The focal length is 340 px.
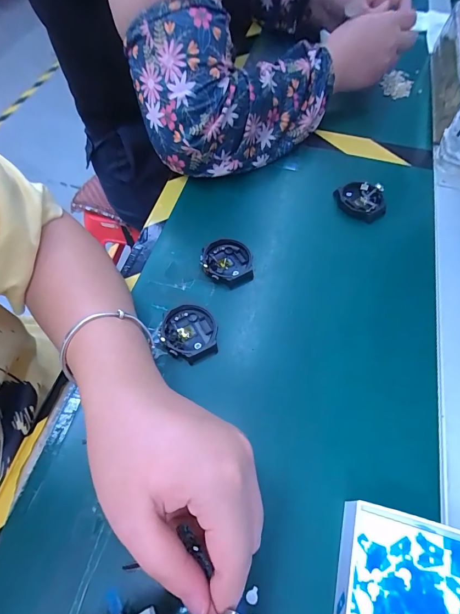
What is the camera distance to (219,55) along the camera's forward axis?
1.121ft

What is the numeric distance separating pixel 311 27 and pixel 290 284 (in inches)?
21.09

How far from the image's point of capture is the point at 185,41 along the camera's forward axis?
325 millimetres

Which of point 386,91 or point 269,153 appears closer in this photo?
point 269,153

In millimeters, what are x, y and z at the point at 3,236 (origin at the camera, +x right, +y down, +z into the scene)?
(-160, -49, 231)

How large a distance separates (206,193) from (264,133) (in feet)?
0.310

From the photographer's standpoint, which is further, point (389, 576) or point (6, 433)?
point (6, 433)

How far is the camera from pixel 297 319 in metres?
0.317

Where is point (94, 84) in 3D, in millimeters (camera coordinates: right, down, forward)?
(-209, -337, 522)

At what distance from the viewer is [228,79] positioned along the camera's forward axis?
1.164ft

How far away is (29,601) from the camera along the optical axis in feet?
0.633

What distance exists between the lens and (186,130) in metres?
0.354

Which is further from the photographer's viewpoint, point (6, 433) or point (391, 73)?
point (391, 73)

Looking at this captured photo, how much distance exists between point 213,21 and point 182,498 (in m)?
0.399

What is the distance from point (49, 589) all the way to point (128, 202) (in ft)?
2.031

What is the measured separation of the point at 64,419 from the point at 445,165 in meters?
0.498

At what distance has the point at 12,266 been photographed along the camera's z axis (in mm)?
237

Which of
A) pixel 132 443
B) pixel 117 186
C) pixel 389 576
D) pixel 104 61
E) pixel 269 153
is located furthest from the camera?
pixel 117 186

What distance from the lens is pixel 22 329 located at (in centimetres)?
31.6

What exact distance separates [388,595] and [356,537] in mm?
34

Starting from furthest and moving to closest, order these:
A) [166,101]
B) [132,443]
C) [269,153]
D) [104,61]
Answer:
[104,61], [269,153], [166,101], [132,443]

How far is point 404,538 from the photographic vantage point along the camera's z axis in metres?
0.224

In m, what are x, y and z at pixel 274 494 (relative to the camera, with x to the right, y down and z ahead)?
(0.033, 0.141, 0.245)
